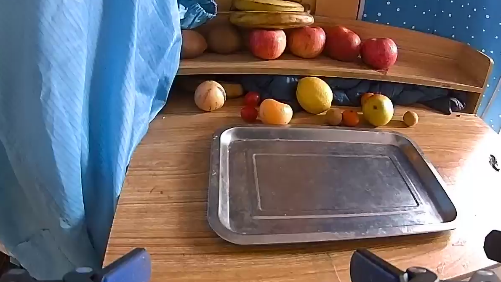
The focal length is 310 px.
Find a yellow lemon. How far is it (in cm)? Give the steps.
Position in the image: (314, 95)
Edges: (311, 113), (317, 77)
Size in the image = sqrt((317 - 311)^2 + (113 - 77)^2) = 36 px
Physical size: about 5.9 cm
Depth = focal length * physical size / size in the image = 310 * 5.9 / 36 = 50.8 cm
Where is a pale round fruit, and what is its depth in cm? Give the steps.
Position in the image: (210, 95)
Edges: (195, 103), (224, 88)
Size in the image = sqrt((224 - 195)^2 + (103 - 88)^2) = 33 px
Physical size: about 5.1 cm
Depth = focal length * physical size / size in the image = 310 * 5.1 / 33 = 47.9 cm
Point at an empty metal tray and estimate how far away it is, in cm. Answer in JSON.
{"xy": [222, 178], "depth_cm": 35.2}
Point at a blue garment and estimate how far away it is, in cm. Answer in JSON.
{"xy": [37, 60], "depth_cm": 22.5}
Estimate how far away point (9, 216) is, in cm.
35.1
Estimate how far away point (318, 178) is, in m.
0.377
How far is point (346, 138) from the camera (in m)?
0.441
